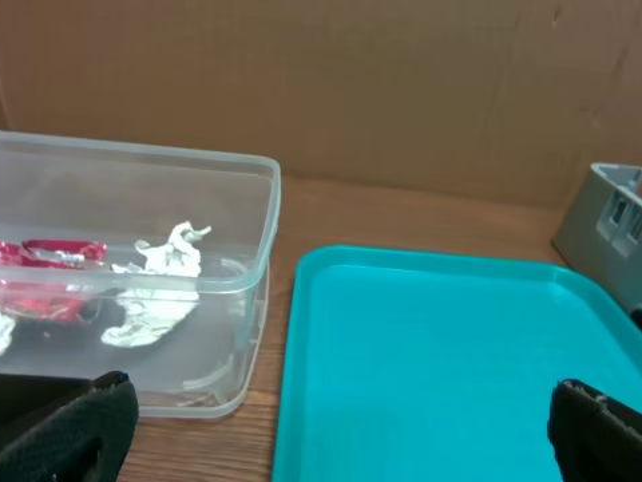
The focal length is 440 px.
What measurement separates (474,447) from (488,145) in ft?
1.410

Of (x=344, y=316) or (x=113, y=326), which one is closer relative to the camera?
(x=113, y=326)

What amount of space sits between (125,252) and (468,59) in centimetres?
45.0

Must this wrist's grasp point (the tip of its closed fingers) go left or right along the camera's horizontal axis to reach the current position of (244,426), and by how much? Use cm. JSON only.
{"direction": "left", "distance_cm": 5.2}

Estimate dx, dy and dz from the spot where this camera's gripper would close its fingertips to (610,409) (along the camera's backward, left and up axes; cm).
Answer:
(2.1, -4.7, 0.4)

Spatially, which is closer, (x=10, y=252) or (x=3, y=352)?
(x=3, y=352)

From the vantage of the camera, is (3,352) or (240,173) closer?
(3,352)

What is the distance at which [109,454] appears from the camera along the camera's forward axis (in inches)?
3.45

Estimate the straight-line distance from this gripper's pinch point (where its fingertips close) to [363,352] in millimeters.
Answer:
247

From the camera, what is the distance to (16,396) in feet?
0.781

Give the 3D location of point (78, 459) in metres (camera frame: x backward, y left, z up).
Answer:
(-0.080, 0.044, -0.039)

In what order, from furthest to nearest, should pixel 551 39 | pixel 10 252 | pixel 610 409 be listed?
pixel 551 39, pixel 10 252, pixel 610 409

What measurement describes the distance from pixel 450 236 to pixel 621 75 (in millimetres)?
303

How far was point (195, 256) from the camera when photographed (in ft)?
1.202

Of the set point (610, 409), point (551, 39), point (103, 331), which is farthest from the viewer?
point (551, 39)

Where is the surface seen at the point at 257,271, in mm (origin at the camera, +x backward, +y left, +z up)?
(-236, 34, -16)

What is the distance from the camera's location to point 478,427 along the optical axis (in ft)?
0.927

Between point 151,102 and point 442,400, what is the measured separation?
1.710ft

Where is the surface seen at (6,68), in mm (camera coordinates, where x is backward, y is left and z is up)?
(-590, 412, 225)

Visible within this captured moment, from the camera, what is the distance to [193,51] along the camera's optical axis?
55.6cm

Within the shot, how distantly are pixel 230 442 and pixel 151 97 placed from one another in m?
0.483

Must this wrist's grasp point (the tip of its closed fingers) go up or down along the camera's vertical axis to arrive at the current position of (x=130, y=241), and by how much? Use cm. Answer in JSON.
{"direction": "up", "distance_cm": 3.3}

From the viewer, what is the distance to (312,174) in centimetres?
62.6

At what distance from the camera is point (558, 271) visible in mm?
435

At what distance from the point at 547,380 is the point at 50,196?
442mm

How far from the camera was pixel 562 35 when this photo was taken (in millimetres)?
507

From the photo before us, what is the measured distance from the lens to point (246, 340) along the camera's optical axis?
0.263 m
